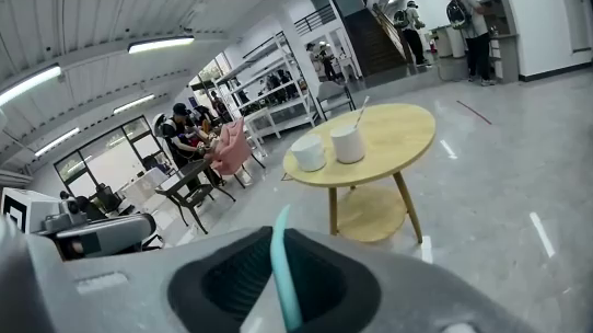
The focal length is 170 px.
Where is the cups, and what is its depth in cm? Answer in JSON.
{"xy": [307, 152], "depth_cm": 48.4}
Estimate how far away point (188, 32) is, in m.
2.268
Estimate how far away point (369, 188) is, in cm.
92.1
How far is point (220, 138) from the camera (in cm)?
283.8
